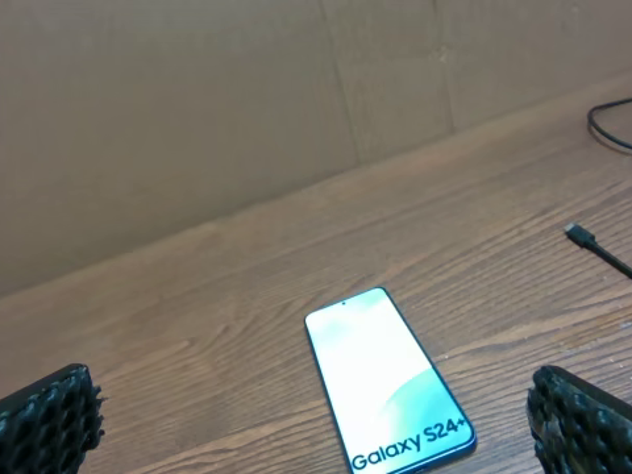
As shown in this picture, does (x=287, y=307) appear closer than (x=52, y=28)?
Yes

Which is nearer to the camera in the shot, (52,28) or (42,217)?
(52,28)

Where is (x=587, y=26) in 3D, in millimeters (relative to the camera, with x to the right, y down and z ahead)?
(385, -298, 613)

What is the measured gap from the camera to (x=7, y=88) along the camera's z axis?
0.529 meters

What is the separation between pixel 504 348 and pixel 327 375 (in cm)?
12.7

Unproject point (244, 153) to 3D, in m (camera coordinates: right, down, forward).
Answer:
(-0.104, -0.121, 0.615)

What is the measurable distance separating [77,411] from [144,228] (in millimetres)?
602

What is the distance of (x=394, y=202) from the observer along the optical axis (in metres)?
0.521

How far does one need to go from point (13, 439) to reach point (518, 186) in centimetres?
49.1

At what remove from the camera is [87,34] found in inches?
20.25

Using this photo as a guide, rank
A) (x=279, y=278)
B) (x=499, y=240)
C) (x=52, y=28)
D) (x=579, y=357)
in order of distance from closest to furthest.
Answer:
(x=579, y=357) < (x=499, y=240) < (x=279, y=278) < (x=52, y=28)

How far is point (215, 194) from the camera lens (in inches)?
25.13

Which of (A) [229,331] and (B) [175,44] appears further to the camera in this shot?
(B) [175,44]

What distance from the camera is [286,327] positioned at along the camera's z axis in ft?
1.264

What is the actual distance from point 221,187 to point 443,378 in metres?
0.444

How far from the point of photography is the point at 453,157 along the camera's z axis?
575 millimetres

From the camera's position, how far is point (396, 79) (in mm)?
600

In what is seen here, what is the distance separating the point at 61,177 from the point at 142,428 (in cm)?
41.7

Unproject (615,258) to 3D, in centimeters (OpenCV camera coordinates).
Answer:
(23.4, 1.7, 33.9)

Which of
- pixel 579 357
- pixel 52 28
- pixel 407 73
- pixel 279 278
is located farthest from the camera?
pixel 407 73

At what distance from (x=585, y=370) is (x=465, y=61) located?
0.471 metres

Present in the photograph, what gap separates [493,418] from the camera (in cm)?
26.2

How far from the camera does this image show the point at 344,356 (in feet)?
1.073
